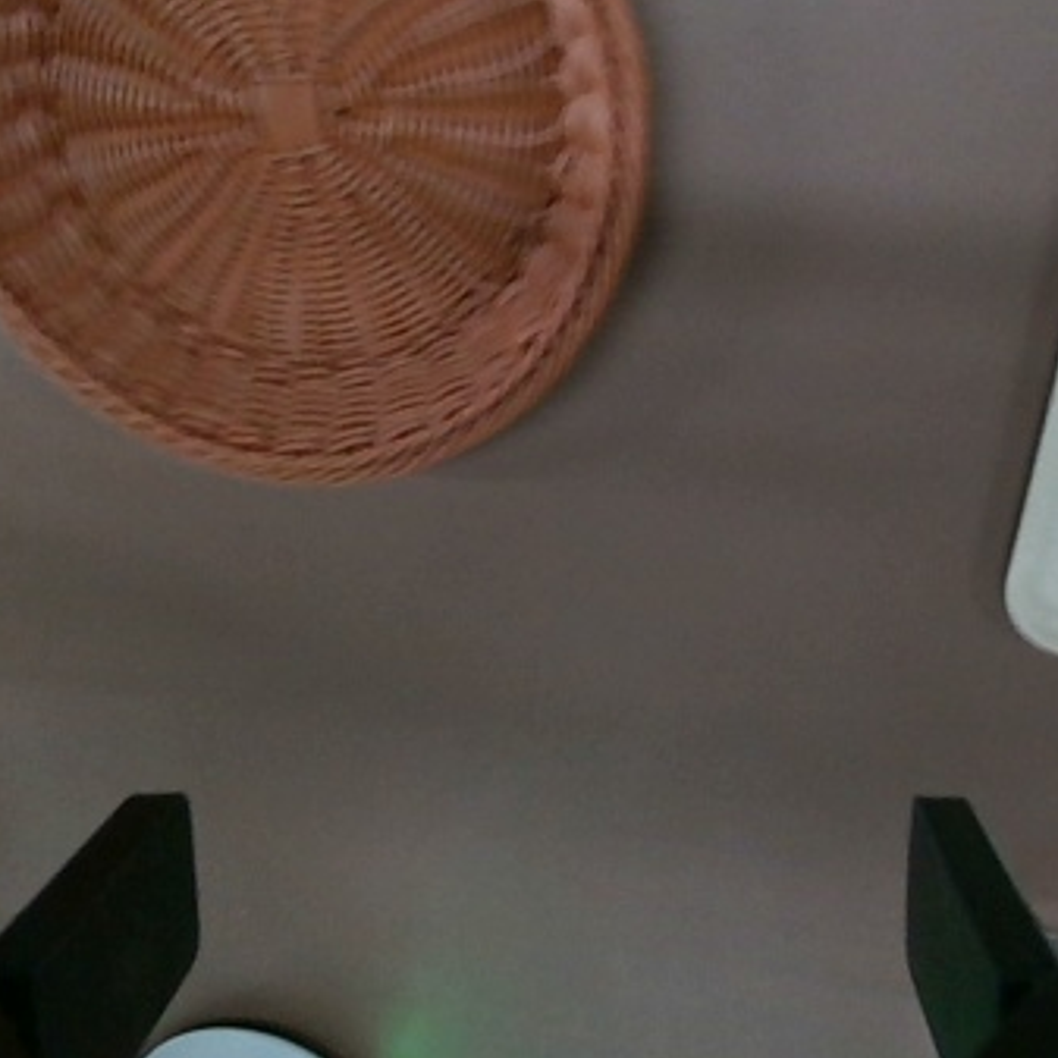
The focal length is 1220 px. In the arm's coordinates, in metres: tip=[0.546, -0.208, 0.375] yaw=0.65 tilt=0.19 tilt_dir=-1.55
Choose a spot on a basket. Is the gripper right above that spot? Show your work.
Basket: pixel (277, 124)
Spot straight below the gripper: (714, 274)
Error right in the picture ≈ -0.179 m
Error up in the picture ≈ 0.064 m
Picture right, in the arm's axes = (cos(yaw), sin(yaw)) = (cos(0.65), sin(0.65)) = (0.796, 0.605)
Picture up, in the arm's axes = (-sin(yaw), cos(yaw)) = (-0.605, 0.796)
Move = error right · picture right + error up · picture up = -0.179 · (0.796, 0.605) + 0.064 · (-0.605, 0.796) = (-0.181, -0.057) m
Target = tip + move = (0.546, -0.208) + (-0.181, -0.057) = (0.365, -0.265) m
Distance to move = √((-0.181)² + (-0.057)²) = 0.190 m
Lined up (within 0.02 m)? 0.190 ≥ 0.02, so no
